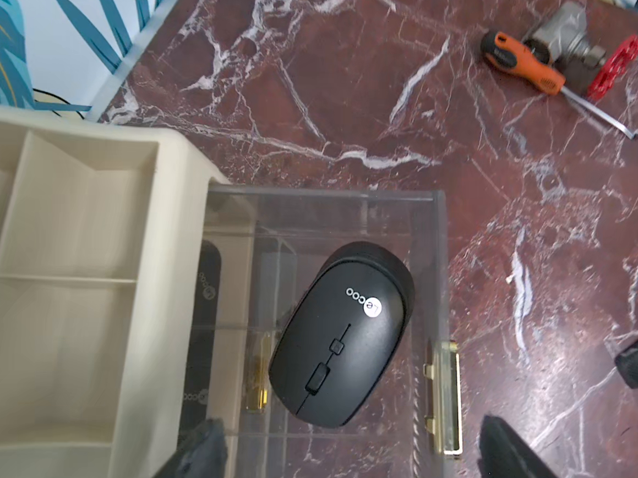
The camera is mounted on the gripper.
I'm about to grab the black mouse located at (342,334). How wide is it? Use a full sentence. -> The breadth of the black mouse located at (342,334) is about 6 cm.
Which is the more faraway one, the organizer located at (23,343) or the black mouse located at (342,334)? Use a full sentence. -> Checking the organizer located at (23,343) against the black mouse located at (342,334), the farther from the camera turns out to be the black mouse.
